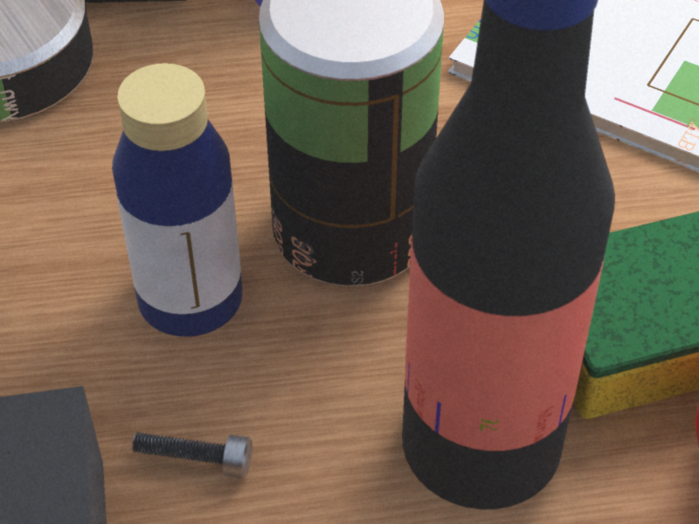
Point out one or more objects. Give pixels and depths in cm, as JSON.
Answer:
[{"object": "bottle", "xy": [176, 203], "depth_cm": 50.1}, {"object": "bolt", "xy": [200, 451], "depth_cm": 51.6}]

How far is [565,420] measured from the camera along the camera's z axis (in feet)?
1.618

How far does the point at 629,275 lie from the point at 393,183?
96 mm

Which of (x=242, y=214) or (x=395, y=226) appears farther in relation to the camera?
(x=242, y=214)

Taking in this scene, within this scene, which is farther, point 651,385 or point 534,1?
point 651,385

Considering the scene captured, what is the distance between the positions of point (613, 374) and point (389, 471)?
0.293 ft

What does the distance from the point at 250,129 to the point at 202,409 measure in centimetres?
15.0

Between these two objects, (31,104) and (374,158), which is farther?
(31,104)

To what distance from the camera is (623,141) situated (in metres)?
0.629

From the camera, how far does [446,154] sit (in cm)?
40.4

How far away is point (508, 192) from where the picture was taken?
393 millimetres

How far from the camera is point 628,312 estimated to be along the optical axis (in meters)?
0.526

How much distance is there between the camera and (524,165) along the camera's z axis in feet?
1.275

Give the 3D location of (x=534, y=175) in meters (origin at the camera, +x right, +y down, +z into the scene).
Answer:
(0.051, -0.024, 0.390)

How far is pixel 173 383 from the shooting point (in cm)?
54.7

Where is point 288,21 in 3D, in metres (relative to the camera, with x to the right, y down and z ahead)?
(-0.021, -0.084, 0.497)

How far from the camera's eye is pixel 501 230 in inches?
15.74

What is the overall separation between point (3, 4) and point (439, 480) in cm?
29.9
